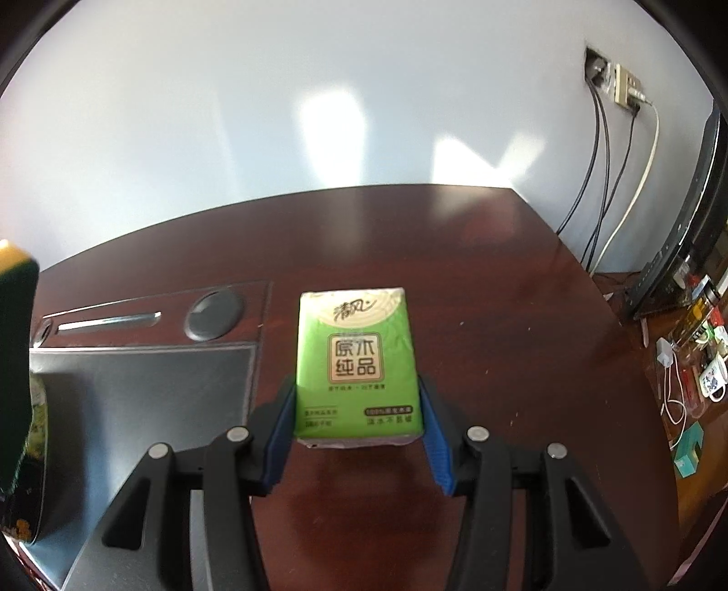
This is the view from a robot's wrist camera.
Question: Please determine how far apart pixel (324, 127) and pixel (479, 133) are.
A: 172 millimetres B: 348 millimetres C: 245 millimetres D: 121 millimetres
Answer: C

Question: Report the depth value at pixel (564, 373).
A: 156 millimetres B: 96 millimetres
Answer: A

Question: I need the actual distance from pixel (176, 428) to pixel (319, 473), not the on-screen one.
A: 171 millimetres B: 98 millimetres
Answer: B

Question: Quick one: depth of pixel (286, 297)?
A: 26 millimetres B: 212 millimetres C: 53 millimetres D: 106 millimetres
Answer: B

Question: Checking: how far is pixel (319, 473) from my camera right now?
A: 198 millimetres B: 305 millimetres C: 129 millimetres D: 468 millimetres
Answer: C

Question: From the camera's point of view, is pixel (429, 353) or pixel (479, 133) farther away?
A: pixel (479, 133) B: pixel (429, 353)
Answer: A

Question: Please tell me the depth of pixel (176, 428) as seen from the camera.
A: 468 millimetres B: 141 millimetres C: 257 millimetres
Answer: B

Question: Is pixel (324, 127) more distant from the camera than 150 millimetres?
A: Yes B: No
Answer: A

